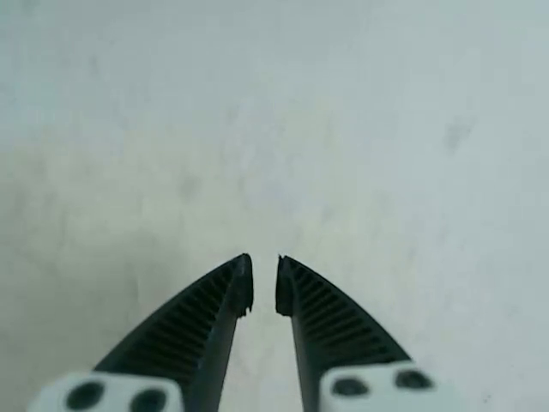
Can you tell how far the surface at (170, 372) is from the camera? I need it in cm. No need to be exact.
about 8 cm
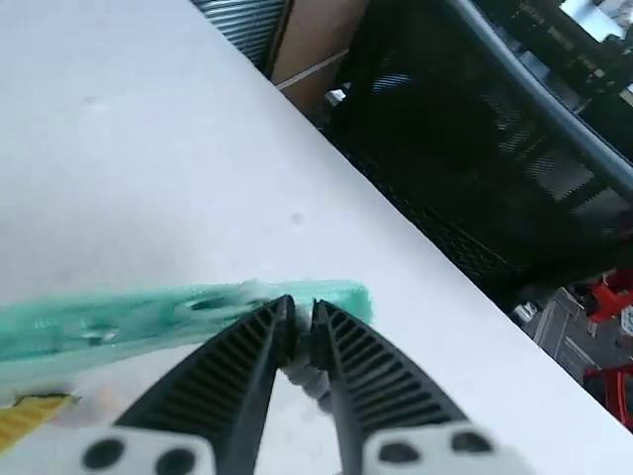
Can you tell how far the surface at (191, 64) is from the camera? I need it in cm. No need to be exact.
about 52 cm
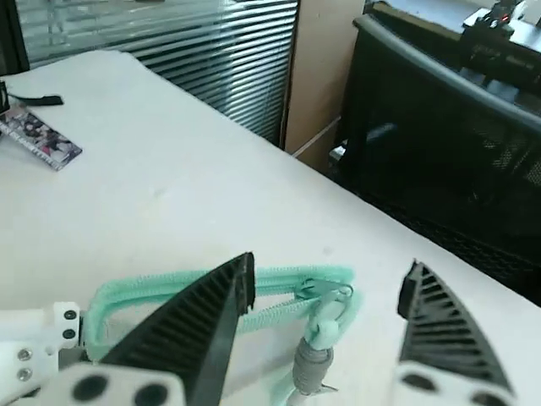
Can you tell how far the surface at (199, 63) is from the camera? I need it in cm. No need to be exact.
about 104 cm
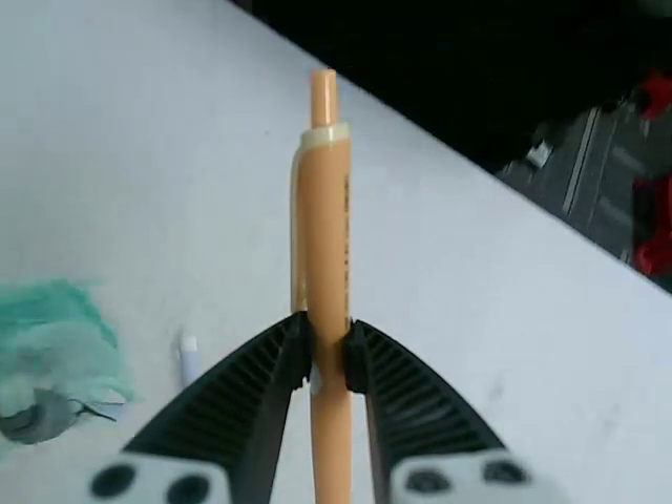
Can you tell how far the surface at (233, 484) is from the camera? I need it in cm. No need to be exact.
about 8 cm
